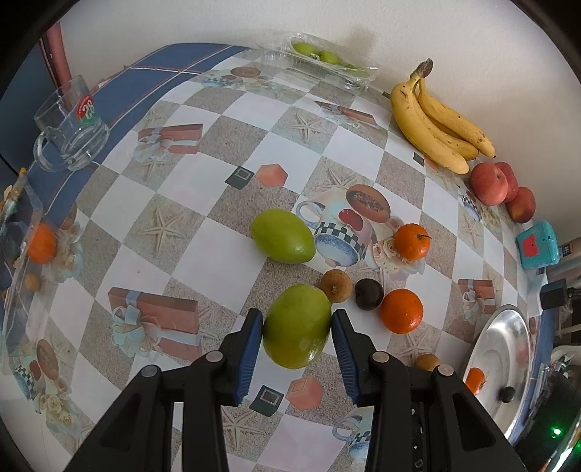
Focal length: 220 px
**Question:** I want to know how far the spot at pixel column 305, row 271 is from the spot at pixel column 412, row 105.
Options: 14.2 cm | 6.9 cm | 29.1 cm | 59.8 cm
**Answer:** 29.1 cm

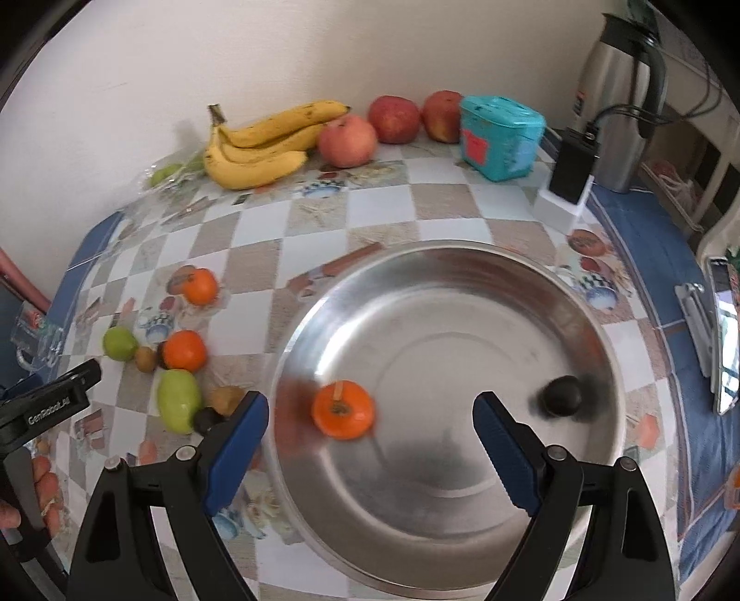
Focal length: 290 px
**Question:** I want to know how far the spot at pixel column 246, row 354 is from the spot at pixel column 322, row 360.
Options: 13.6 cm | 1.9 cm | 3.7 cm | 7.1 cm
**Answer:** 7.1 cm

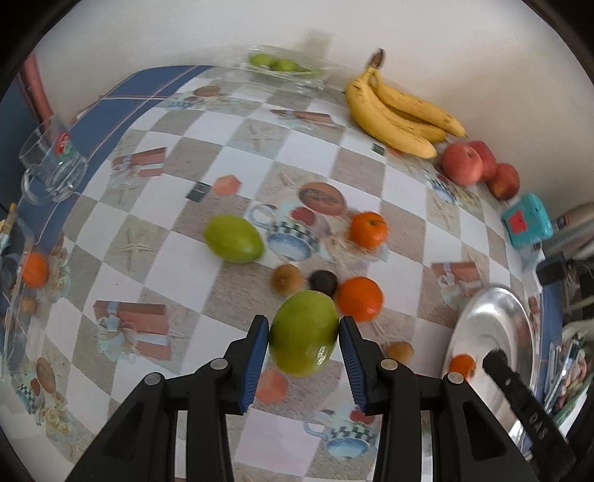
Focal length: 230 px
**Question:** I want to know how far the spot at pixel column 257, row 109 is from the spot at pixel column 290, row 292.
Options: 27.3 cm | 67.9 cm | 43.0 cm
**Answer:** 27.3 cm

